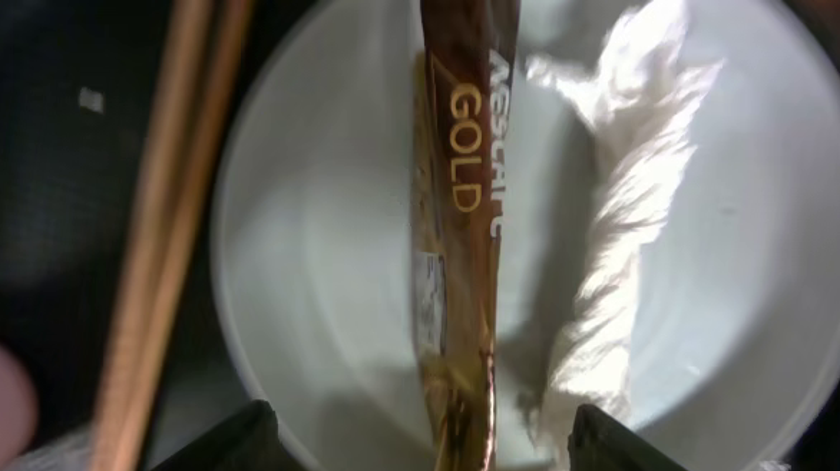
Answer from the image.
Query: Splitting the photo into two halves along a vertical line through the gripper, is the white tissue near (635,99) found in the left or right part?
Result: right
Query: If the camera pans right, does the white tissue near (635,99) leave the frame later or earlier than whatever is at the centre right now?
Result: later
